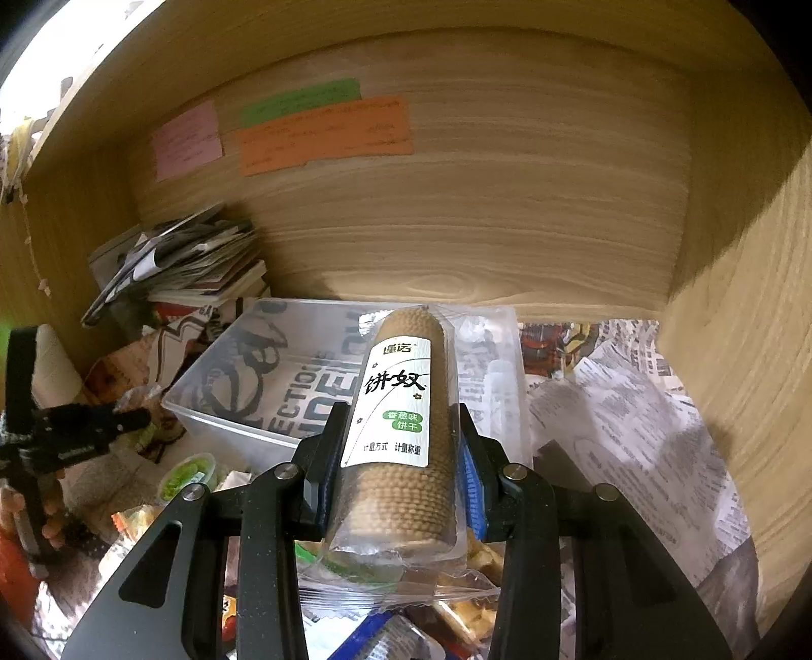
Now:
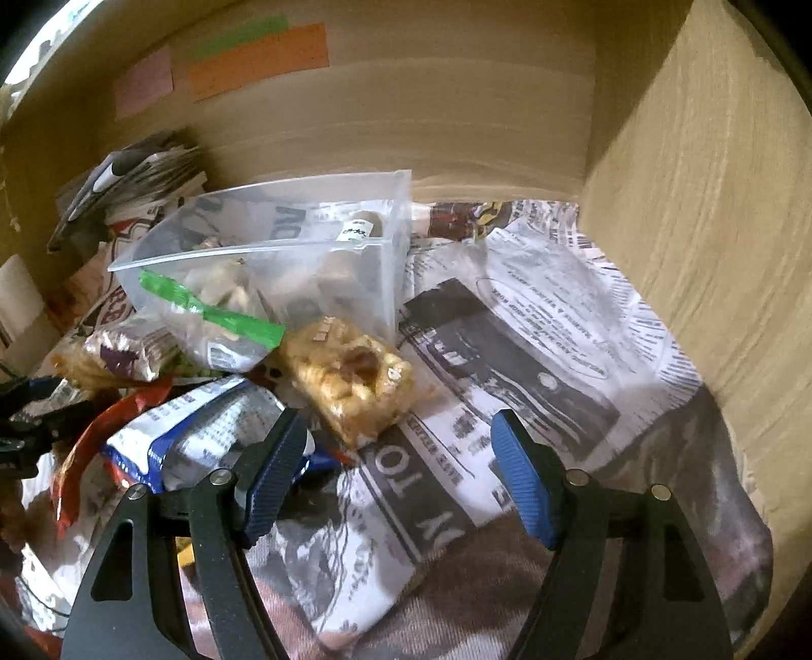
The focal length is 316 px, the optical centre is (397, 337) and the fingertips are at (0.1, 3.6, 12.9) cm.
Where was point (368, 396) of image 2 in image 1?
[495, 618]
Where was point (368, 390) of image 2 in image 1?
[495, 613]
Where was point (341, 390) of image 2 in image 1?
[472, 614]
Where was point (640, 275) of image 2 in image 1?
[716, 420]
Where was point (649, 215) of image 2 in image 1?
[736, 363]
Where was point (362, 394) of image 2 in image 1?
[490, 617]
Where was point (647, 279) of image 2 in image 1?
[722, 426]
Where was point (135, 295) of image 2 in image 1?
[196, 429]
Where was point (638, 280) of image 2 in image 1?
[713, 423]
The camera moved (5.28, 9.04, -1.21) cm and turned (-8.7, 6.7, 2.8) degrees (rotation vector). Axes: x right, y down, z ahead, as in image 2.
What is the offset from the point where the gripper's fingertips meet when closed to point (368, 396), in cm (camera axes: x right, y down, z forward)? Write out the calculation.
Same point in image 1: (495, 618)
Lens distortion: too large to triangulate
Estimated depth ≈ 13.5 cm
Right of the camera = (x - centre x) * depth / focal length = (368 - 397) * 13.5 / 316 = -1.2 cm
Down from the camera = (y - centre y) * depth / focal length = (396 - 337) * 13.5 / 316 = 2.5 cm
Offset = (right, down, depth) - fingertips = (-1.2, 2.5, 13.5) - (0.1, 3.6, 12.9) = (-1.3, -1.1, 0.6) cm
Between the fingers? maybe
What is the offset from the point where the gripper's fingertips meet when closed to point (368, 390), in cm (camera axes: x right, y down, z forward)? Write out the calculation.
Same point in image 1: (495, 613)
Lens distortion: too large to triangulate
Estimated depth ≈ 13.7 cm
Right of the camera = (x - centre x) * depth / focal length = (368 - 397) * 13.7 / 316 = -1.3 cm
Down from the camera = (y - centre y) * depth / focal length = (390 - 337) * 13.7 / 316 = 2.3 cm
Offset = (right, down, depth) - fingertips = (-1.3, 2.3, 13.7) - (0.1, 3.6, 12.9) = (-1.4, -1.3, 0.8) cm
Between the fingers? maybe
